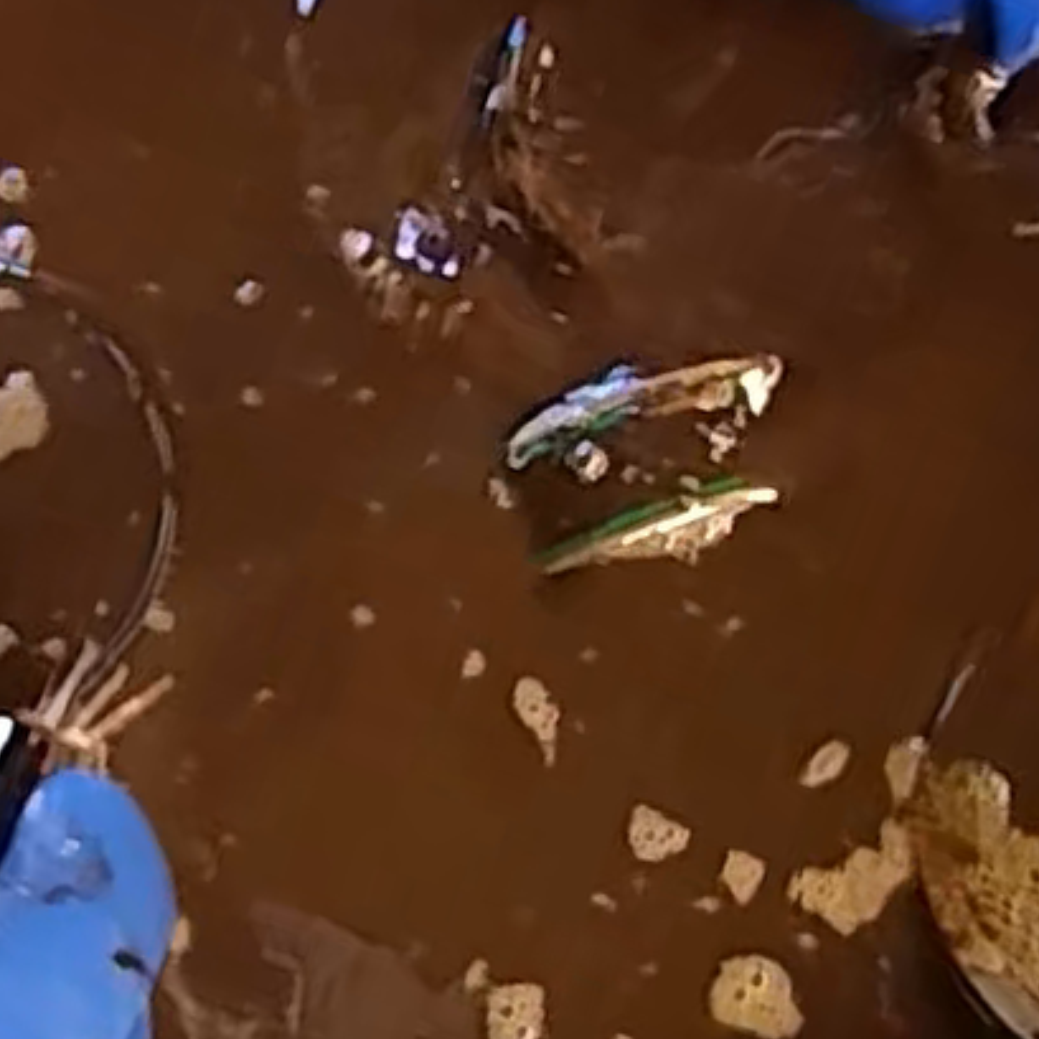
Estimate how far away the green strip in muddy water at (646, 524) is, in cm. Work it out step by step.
Edge pixels: (545, 575), (771, 485)
True size ≈ 5.8 cm
Apparent size = √((771 − 545)² + (575 − 485)²) = 243 px
Focal length ≈ 1620 px
Distance from the camera = focal length × true size ÷ apparent size = 1620 × 5.8 ÷ 243 = 38.7 cm
